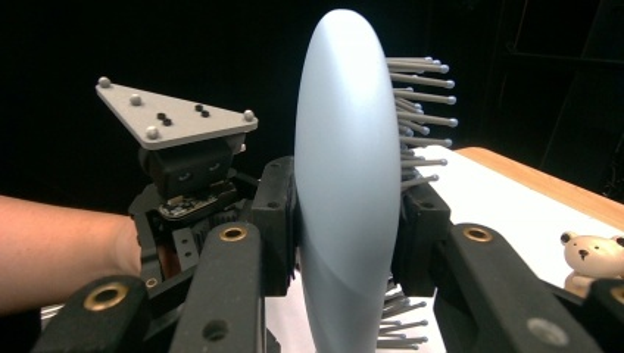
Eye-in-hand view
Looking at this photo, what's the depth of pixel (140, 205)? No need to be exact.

19 centimetres

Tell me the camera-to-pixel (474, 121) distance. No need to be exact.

140 centimetres

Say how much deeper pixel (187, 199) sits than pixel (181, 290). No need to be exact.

13 centimetres

